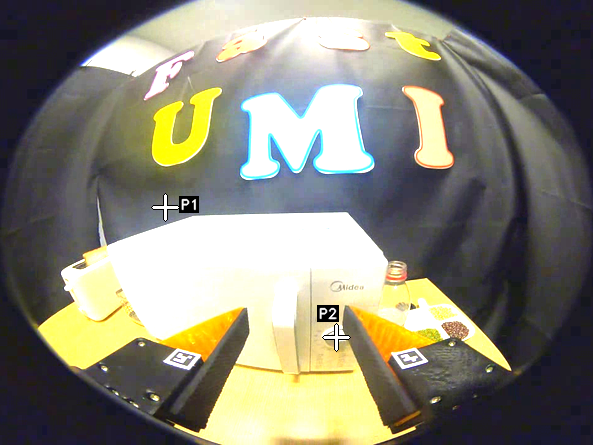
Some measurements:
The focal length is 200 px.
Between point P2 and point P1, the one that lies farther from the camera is point P1.
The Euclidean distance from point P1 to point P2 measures 679 mm.
